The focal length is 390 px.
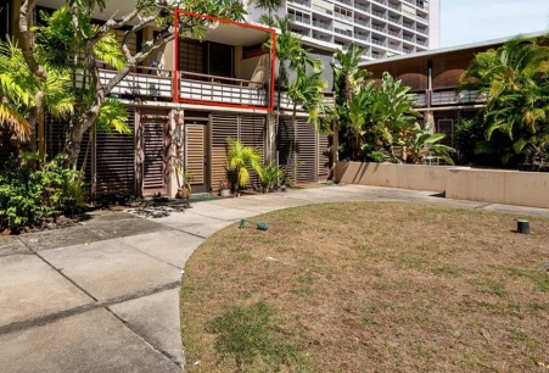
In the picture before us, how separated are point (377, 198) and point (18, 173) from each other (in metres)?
11.6

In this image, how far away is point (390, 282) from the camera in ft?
20.6

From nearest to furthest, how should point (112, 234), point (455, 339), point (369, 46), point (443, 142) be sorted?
1. point (455, 339)
2. point (112, 234)
3. point (443, 142)
4. point (369, 46)

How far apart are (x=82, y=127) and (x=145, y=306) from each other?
19.9ft

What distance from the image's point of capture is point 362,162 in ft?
63.8

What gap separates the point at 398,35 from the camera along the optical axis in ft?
222

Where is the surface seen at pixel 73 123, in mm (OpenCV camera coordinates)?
(-5227, -1602, 9293)

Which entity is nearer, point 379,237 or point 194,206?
point 379,237

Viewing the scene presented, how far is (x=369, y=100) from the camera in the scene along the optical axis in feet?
62.0

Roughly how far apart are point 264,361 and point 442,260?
4.65 meters

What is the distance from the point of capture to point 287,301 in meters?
5.29

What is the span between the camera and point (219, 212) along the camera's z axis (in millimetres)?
10972

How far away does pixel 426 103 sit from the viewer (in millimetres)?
26626

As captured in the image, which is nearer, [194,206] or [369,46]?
[194,206]

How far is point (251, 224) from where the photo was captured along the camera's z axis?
9.50 metres

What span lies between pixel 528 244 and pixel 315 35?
159 feet

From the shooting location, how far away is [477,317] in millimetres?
5254

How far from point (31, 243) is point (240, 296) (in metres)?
4.62

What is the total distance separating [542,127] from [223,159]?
12066mm

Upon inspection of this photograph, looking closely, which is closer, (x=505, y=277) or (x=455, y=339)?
(x=455, y=339)

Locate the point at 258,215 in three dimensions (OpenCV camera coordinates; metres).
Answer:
(-0.53, 0.70, 10.82)

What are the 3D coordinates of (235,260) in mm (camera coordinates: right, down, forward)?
(-719, 1176, 6771)

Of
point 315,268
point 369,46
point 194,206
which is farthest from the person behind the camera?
point 369,46
